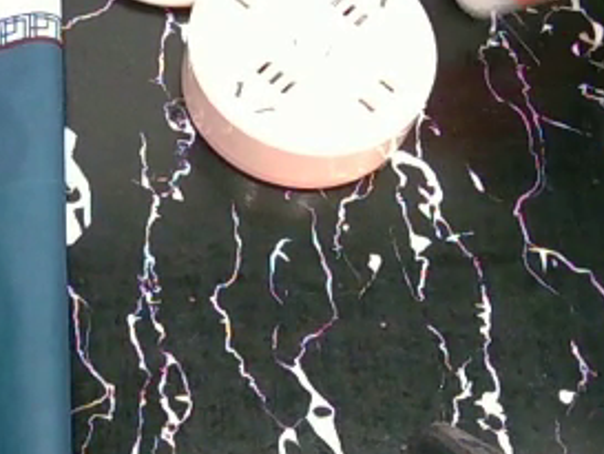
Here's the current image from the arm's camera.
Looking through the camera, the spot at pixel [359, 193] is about 0.366 m away.
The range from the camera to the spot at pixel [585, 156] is 0.395 m.
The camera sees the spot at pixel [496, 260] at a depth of 0.366 m.
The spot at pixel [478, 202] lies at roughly 0.375 m from the camera.
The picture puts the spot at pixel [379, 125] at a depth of 0.346 m.
